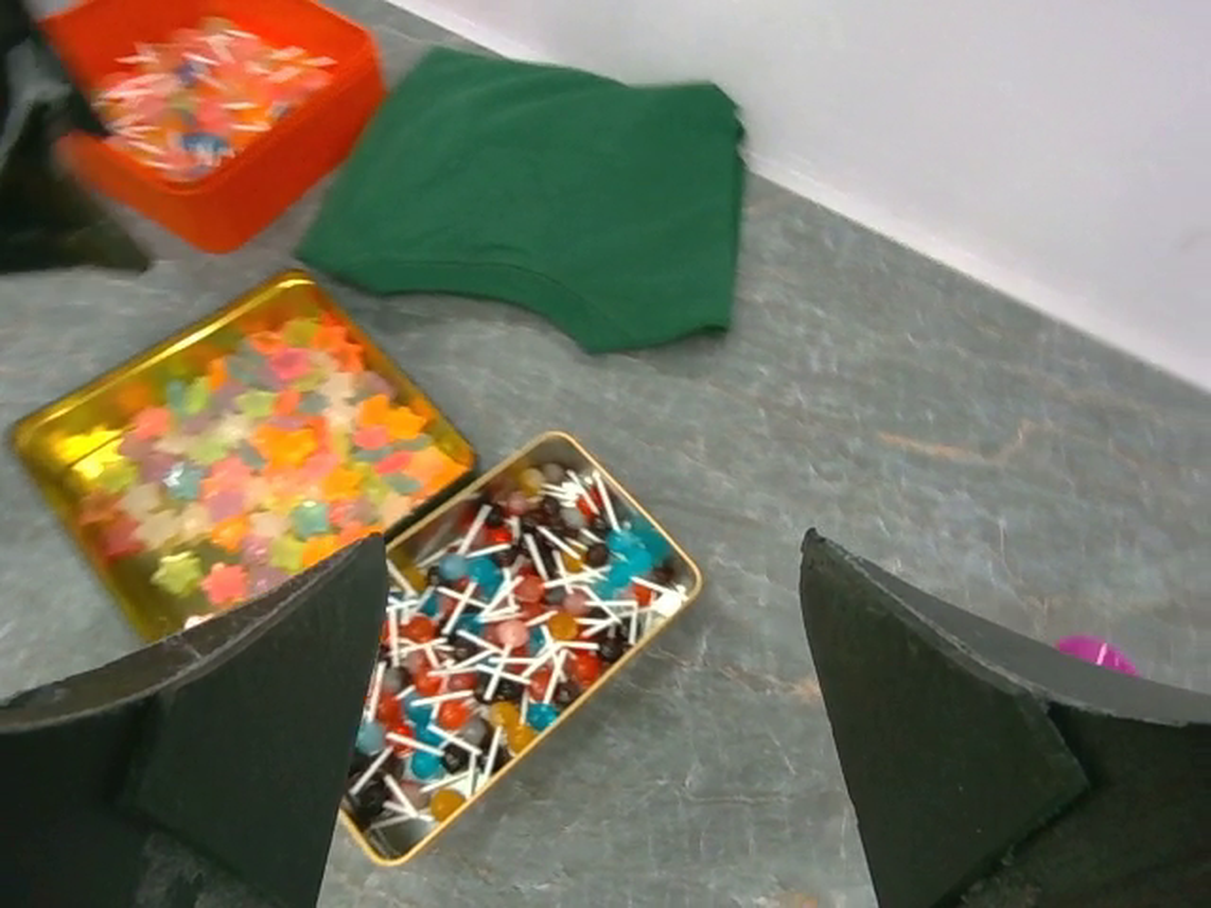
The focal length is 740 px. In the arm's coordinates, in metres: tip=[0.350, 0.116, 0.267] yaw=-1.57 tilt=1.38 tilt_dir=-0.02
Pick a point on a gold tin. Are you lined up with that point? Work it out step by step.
Gold tin: pixel (413, 549)
Going straight down, the gripper lands at: (552, 728)
Offset right in the image ≈ -0.071 m
Offset up in the image ≈ 0.087 m
Image right, in the arm's axes = (cos(yaw), sin(yaw)) = (cos(-1.57), sin(-1.57)) = (0.001, -1.000)
Image up, in the arm's axes = (-sin(yaw), cos(yaw)) = (1.000, 0.001)
Move = offset right × image right + offset up × image up = -0.071 × (0.001, -1.000) + 0.087 × (1.000, 0.001) = (0.087, 0.071) m
New position = tip + move = (0.350, 0.116) + (0.087, 0.071) = (0.437, 0.187) m
Distance to move = √(0.087² + 0.071²) = 0.112 m
Lined up (within 0.02 m)? 0.112 ≥ 0.02, so no
